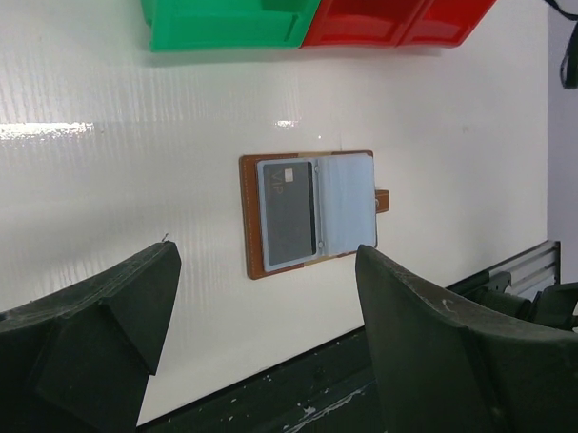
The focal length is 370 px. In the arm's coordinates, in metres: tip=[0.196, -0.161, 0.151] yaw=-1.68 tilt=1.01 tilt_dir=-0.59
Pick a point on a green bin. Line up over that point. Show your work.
Green bin: at (191, 11)
Going straight down, the gripper lands at: (156, 223)
Error right in the image ≈ 0.009 m
Error up in the image ≈ 0.133 m
Image right, in the arm's axes = (cos(yaw), sin(yaw)) = (cos(-1.68), sin(-1.68)) = (-0.109, -0.994)
Image up, in the arm's axes = (-sin(yaw), cos(yaw)) = (0.994, -0.109)
Move = error right × image right + error up × image up = 0.009 × (-0.109, -0.994) + 0.133 × (0.994, -0.109) = (0.131, -0.023) m
Target = tip + move = (0.196, -0.161) + (0.131, -0.023) = (0.327, -0.184) m
Distance to move = √(0.131² + (-0.023)²) = 0.133 m
Lined up to begin with (within 0.02 m)? 0.133 ≥ 0.02, so no
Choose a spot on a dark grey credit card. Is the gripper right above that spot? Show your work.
Dark grey credit card: at (289, 181)
Going straight down, the gripper lands at: (156, 223)
Error right in the image ≈ 0.112 m
Error up in the image ≈ 0.032 m
Image right, in the arm's axes = (cos(yaw), sin(yaw)) = (cos(-1.68), sin(-1.68)) = (-0.109, -0.994)
Image up, in the arm's axes = (-sin(yaw), cos(yaw)) = (0.994, -0.109)
Move = error right × image right + error up × image up = 0.112 × (-0.109, -0.994) + 0.032 × (0.994, -0.109) = (0.020, -0.115) m
Target = tip + move = (0.196, -0.161) + (0.020, -0.115) = (0.216, -0.276) m
Distance to move = √(0.020² + (-0.115)²) = 0.117 m
Lined up (within 0.02 m)? 0.117 ≥ 0.02, so no
